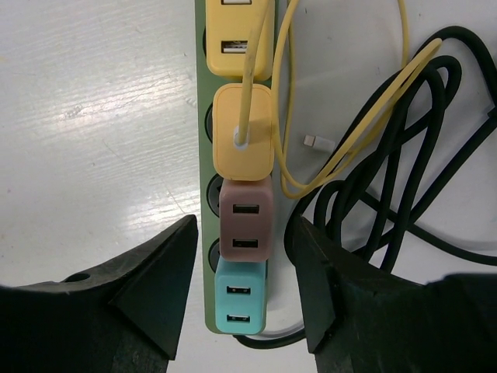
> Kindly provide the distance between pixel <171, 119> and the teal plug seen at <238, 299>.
4.8 inches
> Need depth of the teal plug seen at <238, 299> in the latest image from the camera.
6.3 inches
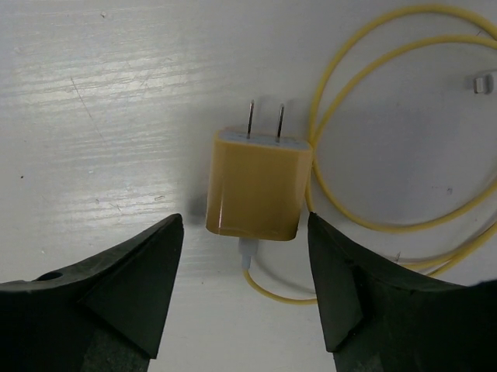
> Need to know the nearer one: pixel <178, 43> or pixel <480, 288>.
pixel <480, 288>
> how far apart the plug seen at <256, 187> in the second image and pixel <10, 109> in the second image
4.6 inches
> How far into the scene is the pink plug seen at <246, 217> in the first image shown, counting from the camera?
5.7 inches
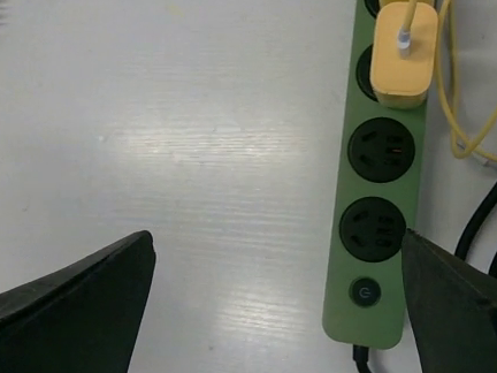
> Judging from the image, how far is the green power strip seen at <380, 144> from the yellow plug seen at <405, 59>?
2.3 inches
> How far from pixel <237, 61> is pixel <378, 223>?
5.7 inches
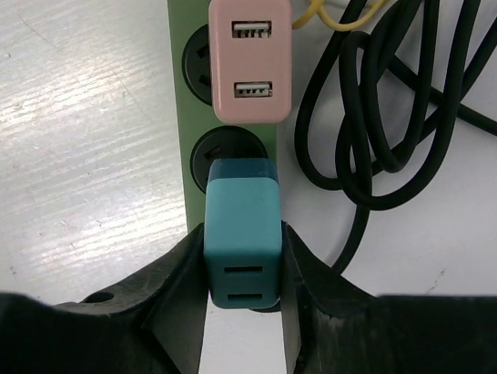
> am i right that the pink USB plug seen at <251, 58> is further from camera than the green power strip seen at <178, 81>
no
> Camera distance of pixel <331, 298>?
2.9 inches
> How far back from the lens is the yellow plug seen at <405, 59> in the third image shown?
7.9 inches
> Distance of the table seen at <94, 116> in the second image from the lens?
5.4 inches
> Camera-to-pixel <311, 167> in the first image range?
8.4 inches
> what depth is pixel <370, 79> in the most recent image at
6.2 inches
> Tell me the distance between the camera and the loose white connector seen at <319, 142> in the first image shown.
8.1 inches
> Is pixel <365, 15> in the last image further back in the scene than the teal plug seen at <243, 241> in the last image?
yes
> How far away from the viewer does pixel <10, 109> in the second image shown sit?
5.3 inches
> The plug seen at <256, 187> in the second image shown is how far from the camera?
4.9 inches
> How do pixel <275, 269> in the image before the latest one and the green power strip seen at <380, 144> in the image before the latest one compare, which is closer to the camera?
the green power strip seen at <380, 144> in the image before the latest one
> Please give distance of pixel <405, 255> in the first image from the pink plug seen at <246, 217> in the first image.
6.0 inches
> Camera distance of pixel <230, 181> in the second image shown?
4.9 inches
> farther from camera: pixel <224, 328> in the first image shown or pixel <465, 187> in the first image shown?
pixel <465, 187> in the first image shown
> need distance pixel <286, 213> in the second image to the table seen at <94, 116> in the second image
3.8 inches
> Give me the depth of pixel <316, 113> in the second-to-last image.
11.4 inches
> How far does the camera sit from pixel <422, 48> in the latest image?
7.1 inches
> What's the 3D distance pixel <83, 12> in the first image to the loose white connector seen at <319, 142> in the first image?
6.6 inches
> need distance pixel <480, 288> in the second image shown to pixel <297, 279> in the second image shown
5.5 inches
